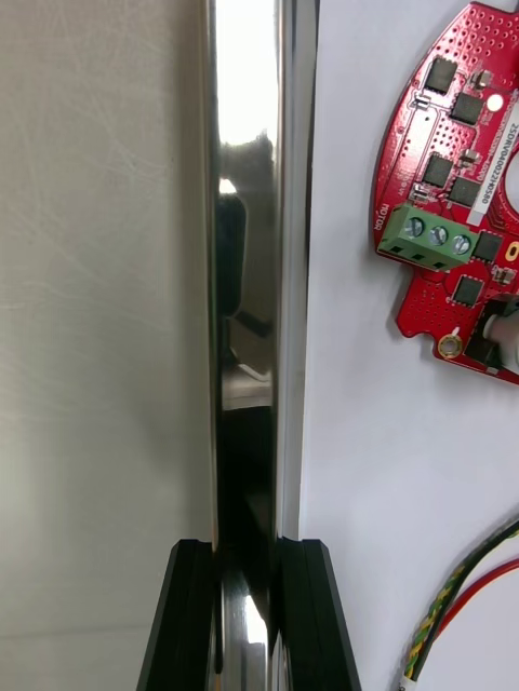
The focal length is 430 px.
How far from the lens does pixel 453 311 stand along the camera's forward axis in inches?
4.44

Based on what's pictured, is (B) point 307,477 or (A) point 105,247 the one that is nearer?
(A) point 105,247

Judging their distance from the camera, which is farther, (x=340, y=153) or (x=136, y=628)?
(x=136, y=628)

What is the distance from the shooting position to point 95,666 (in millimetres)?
132

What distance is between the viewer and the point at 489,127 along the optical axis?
0.332ft

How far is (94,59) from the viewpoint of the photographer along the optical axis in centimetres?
8.9

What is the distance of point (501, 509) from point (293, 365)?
0.279ft

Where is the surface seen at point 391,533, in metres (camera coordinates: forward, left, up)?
(0.133, -0.044, -0.059)

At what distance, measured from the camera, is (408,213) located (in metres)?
0.10

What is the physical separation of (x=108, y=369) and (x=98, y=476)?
3.1 centimetres

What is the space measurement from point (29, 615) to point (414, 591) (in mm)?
121

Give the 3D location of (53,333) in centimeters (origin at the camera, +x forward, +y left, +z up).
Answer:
(10.3, 4.8, 0.3)

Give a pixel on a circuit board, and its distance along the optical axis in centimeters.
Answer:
[449, 194], 10.5 centimeters

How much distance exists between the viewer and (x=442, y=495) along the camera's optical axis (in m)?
0.13

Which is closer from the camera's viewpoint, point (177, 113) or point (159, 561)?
point (177, 113)

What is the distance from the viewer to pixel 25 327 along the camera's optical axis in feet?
0.33

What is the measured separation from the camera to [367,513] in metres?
0.13

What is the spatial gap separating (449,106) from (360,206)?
0.03 m
